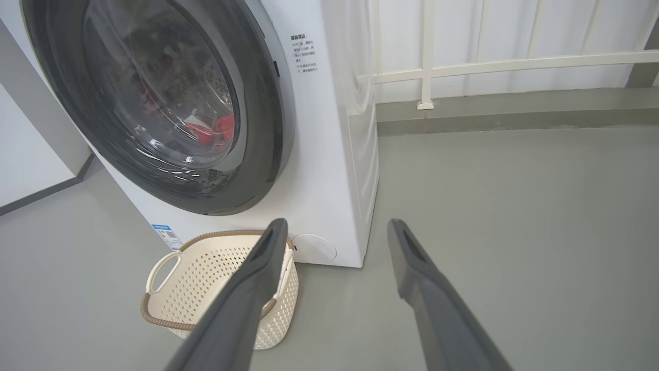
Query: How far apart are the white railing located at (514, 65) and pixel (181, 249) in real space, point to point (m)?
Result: 1.343 meters
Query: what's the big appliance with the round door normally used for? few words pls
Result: Washing clothes
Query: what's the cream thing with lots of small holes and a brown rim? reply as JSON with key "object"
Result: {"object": "basket"}
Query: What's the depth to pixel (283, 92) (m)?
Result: 0.335 meters
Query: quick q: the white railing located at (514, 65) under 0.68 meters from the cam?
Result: No
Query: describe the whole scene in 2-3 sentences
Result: A white front-loading washing machine with a dark round door stands on a plain grey floor, with something red visible inside the drum. A cream perforated basket with a brown rim sits on the floor in front of it, and a whitish railing runs along a low ledge at the back right. Two dark gripper fingers reach in from the bottom of the view with nothing held between them.
